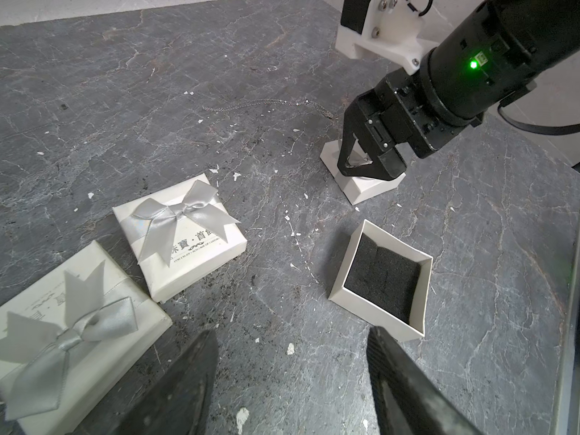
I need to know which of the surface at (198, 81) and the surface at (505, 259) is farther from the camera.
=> surface at (198, 81)
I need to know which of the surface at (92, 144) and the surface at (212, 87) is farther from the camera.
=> surface at (212, 87)
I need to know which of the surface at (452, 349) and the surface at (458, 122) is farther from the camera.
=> surface at (452, 349)
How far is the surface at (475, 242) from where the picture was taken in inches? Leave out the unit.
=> 12
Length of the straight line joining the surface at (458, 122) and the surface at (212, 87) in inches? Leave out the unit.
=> 12
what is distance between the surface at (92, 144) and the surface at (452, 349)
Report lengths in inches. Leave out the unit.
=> 16
